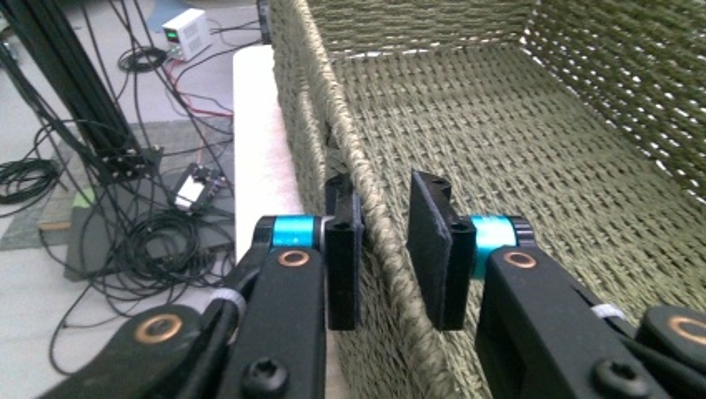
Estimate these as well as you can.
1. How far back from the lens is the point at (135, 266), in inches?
35.5 in
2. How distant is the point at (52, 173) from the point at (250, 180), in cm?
123.4 cm
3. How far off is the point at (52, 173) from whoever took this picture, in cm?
114.3 cm
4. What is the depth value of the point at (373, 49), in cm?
33.7 cm
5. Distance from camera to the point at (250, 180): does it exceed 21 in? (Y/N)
N
